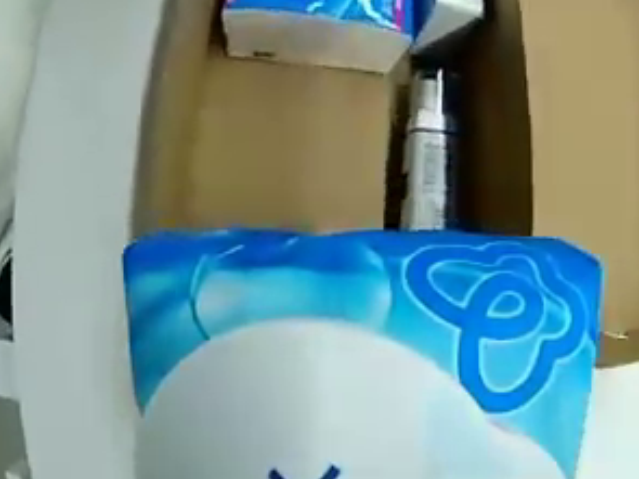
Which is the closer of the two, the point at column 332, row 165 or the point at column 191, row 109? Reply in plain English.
The point at column 191, row 109, by the look of it.
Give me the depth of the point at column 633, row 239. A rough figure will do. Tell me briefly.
About 0.21 m from the camera.
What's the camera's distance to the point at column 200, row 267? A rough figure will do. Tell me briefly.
Maybe 0.08 m.
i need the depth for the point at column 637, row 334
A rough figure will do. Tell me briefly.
Roughly 0.20 m.
